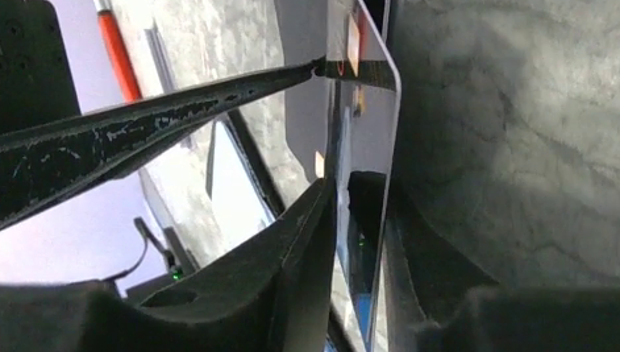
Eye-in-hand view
> Does the point at [573, 40] lie farther from the camera than the point at [55, 294]? (yes/no)
Yes
> Need depth of the point at [225, 223] from the camera. Measure in mm. Answer in a sentence.
In this image, the depth of the point at [225, 223] is roughly 343 mm.
> The point at [599, 65] or the point at [74, 202]: which one is farther away from the camera? Answer in a sentence.
When the point at [599, 65] and the point at [74, 202] are compared by camera distance, the farther is the point at [74, 202].
> What distance is the point at [342, 162] from the camera at, in mm? Answer in a sentence.
The point at [342, 162] has a depth from the camera of 159 mm.
